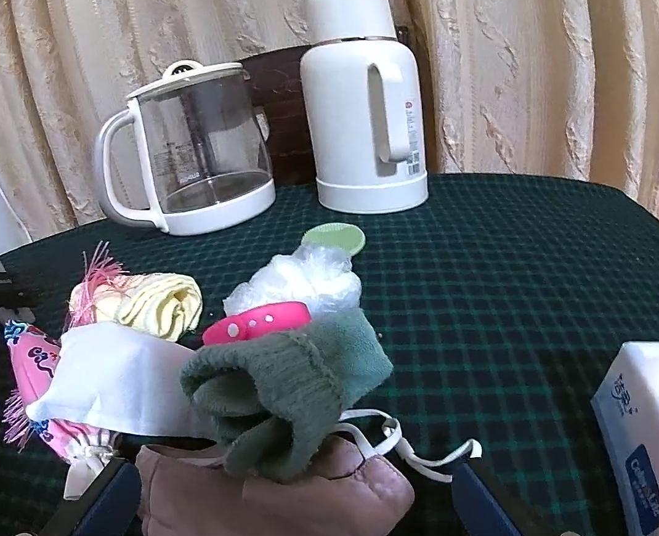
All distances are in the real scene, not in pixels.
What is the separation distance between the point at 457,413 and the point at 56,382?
0.187m

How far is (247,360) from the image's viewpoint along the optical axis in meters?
0.119

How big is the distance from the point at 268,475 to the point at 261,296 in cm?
11.2

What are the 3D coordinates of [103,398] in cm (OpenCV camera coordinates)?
(-9.6, 5.2, 13.4)

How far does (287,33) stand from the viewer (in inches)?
22.31

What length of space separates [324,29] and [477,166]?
42.6 cm

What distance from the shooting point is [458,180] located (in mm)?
461

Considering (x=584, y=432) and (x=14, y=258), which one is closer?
(x=584, y=432)

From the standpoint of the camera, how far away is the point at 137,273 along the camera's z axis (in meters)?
0.352

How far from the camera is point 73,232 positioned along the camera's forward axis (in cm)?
52.6

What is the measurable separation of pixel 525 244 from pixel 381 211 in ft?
0.482

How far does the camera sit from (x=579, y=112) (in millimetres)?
487

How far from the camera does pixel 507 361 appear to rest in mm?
196

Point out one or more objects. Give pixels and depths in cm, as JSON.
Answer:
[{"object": "pink mask", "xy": [278, 508], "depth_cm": 11.4}]

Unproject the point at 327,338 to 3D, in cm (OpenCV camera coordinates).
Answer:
(-0.1, 2.7, 14.4)

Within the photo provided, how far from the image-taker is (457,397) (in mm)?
179

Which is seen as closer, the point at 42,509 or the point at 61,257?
the point at 42,509

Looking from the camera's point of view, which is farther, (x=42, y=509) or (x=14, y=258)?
(x=14, y=258)
